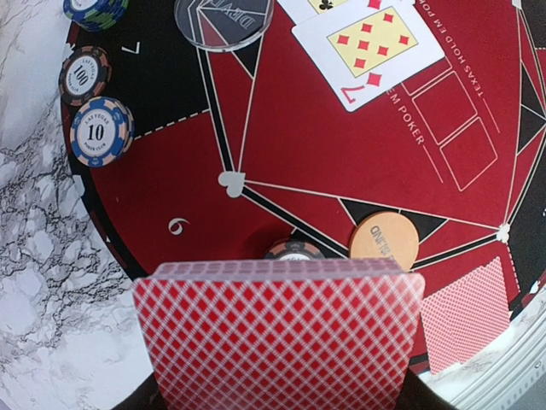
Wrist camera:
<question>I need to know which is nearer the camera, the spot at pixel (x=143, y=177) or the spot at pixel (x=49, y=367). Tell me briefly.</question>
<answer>I'd say the spot at pixel (x=143, y=177).</answer>
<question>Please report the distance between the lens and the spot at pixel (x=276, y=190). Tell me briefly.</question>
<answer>Its depth is about 16.8 centimeters.</answer>
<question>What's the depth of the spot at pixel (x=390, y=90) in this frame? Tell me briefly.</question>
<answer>Its depth is about 16.0 centimeters.</answer>
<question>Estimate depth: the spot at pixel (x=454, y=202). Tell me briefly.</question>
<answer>Estimated at 17.4 centimeters.</answer>
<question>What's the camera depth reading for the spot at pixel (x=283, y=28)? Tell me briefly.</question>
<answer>Roughly 15.1 centimeters.</answer>
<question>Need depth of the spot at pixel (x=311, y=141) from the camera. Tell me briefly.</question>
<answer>16.4 centimeters.</answer>
